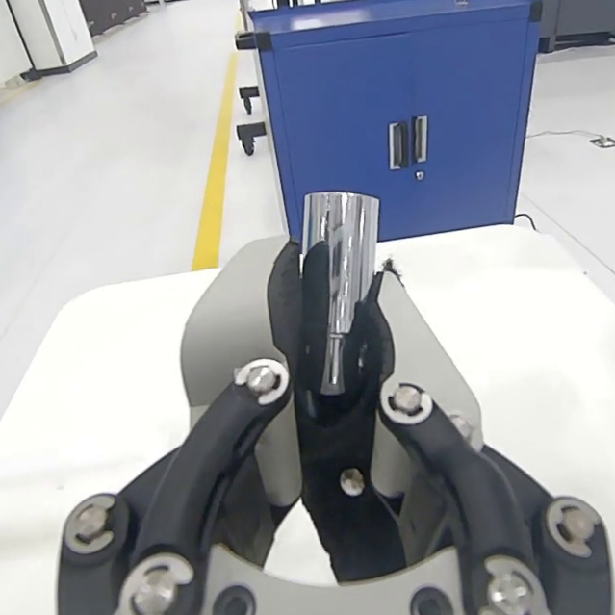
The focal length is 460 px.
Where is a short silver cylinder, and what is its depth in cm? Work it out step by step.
Position in the image: (338, 218)
Endpoints: (331, 394), (342, 192)
Span in the image = sqrt((342 - 331)^2 + (394 - 192)^2) = 202 px
Real span: about 5.0 cm
Depth = focal length * real span / span in the image = 460 * 5.0 / 202 = 11.4 cm
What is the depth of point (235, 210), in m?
2.083
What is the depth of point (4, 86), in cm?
507.0
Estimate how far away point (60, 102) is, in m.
4.293
